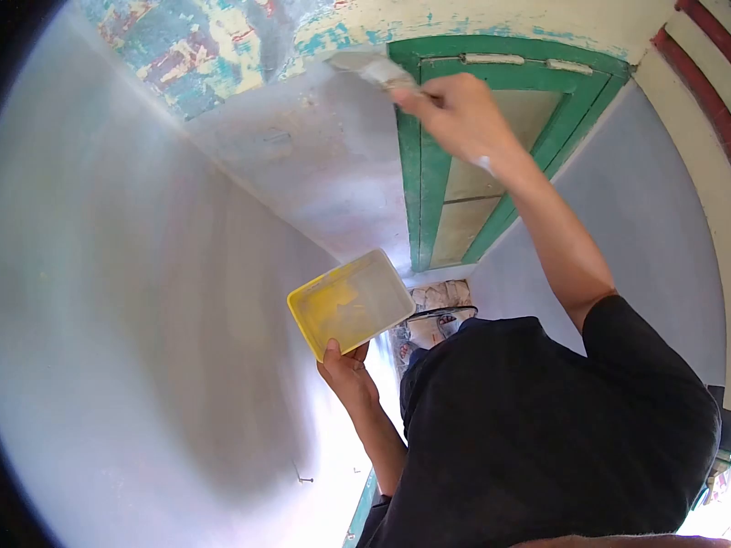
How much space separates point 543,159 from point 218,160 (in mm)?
640

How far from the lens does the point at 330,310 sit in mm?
445

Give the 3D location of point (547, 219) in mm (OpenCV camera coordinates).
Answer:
(175, -54, 227)

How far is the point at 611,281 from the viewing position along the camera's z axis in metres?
0.264

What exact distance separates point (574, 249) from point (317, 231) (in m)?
0.637

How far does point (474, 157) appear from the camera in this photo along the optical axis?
0.722ft

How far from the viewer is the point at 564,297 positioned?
310mm

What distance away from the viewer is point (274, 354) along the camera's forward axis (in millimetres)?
469

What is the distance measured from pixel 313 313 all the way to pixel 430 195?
16.64 inches

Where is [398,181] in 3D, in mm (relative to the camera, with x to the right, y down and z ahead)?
(63, -189, 549)

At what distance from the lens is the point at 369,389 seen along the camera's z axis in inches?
15.77

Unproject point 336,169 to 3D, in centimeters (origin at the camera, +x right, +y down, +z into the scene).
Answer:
(-5.4, -18.4, 47.4)

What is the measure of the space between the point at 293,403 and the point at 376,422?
0.177 m

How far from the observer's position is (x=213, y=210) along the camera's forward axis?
14.95 inches

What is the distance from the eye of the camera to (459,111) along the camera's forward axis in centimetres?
20.5

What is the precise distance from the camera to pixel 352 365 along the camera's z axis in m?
0.434
